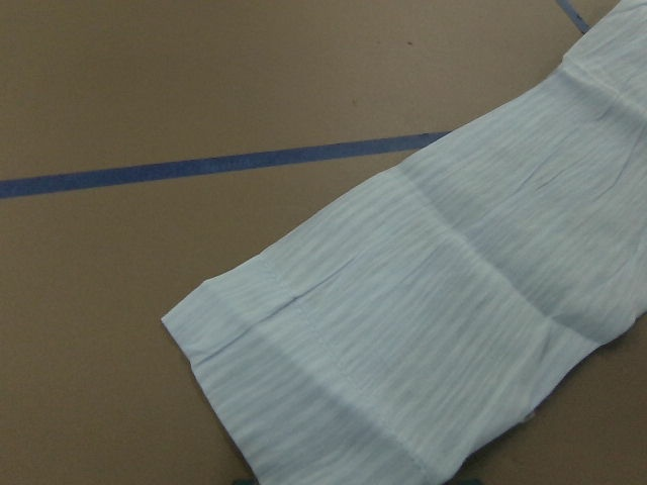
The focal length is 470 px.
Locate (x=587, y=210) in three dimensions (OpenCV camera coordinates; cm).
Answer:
(13.7, -1.8, 24.3)

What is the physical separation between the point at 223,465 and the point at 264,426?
0.02 meters

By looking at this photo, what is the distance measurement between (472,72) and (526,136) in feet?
0.19

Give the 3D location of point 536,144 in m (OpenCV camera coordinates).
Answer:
(0.120, -0.057, 0.265)

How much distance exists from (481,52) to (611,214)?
133mm

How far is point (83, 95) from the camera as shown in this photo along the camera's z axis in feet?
0.77

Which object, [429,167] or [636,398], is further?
[429,167]

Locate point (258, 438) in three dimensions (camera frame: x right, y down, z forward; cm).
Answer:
(-2.3, 6.8, 16.6)

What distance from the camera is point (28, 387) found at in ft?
0.54

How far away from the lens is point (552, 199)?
245 mm

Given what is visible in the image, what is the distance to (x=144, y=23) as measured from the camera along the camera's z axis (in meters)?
0.27

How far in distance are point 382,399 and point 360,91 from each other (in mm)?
171

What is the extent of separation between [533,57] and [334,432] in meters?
0.27

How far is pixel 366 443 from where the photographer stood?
169 mm

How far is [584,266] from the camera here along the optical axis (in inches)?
8.77

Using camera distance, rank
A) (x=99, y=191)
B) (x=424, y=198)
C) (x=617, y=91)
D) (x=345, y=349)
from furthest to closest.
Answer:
(x=617, y=91)
(x=424, y=198)
(x=99, y=191)
(x=345, y=349)

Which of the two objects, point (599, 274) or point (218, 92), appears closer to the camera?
point (599, 274)

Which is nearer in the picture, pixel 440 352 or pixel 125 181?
pixel 440 352

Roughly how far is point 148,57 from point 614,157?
266 millimetres

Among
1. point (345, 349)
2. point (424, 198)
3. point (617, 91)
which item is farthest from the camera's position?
point (617, 91)

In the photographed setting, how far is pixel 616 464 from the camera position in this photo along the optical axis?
0.599 feet

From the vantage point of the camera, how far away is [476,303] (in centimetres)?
20.7

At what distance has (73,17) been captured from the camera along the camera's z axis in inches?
10.34
